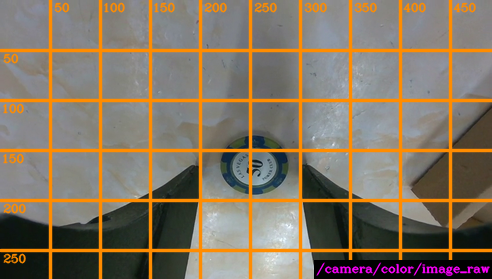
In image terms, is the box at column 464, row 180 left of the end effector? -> no
